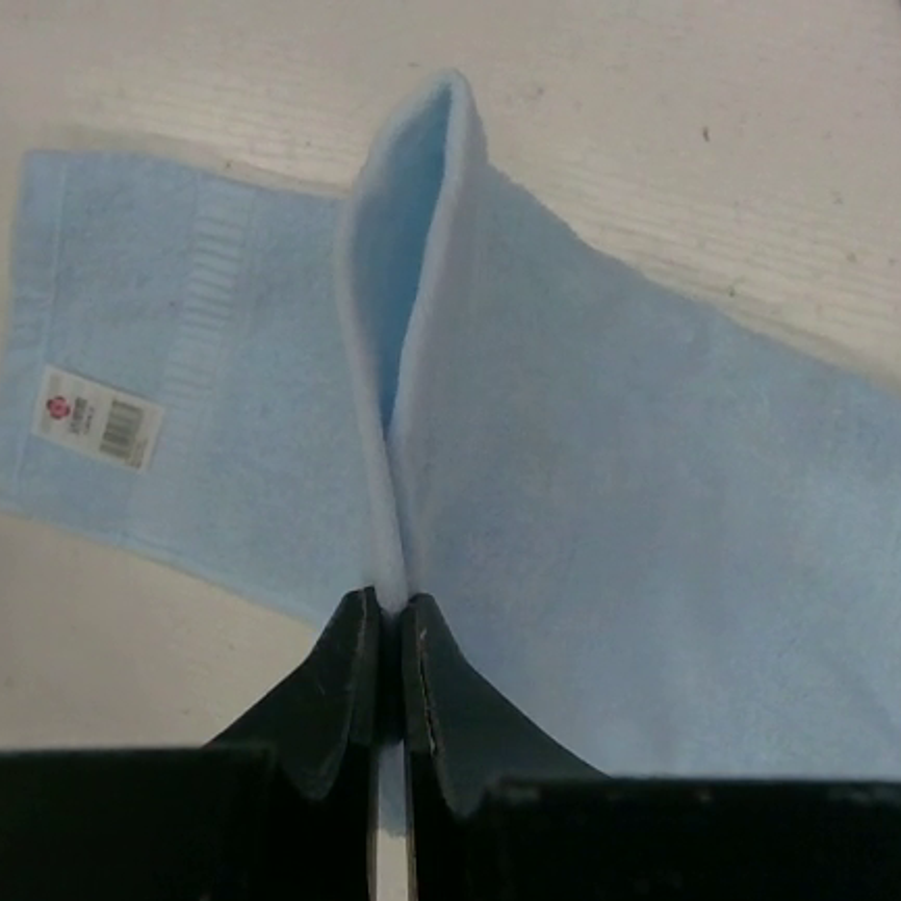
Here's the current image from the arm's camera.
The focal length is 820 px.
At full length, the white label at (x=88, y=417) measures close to 5.2 cm.
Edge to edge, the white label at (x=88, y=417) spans 2.8 cm.
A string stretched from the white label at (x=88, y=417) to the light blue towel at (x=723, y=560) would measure 25.8 cm.
